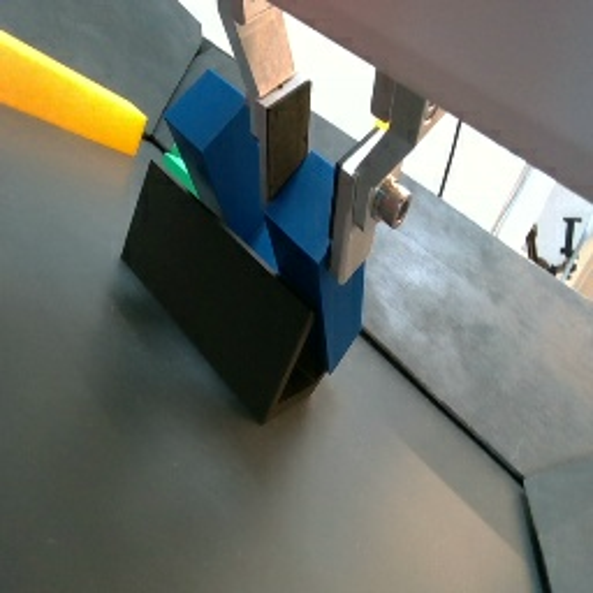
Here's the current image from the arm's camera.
[request] Which is nearer to us in this shot, the spot at pixel <188, 348> or the spot at pixel <376, 564>?
[reply] spot at pixel <376, 564>
[request] Depth to the spot at pixel <223, 255>, please. Give it in inches. Just the number.
[reply] 7.1
[request] what depth is the spot at pixel <279, 346> at
Give it in inches. Just the number.
[reply] 6.6
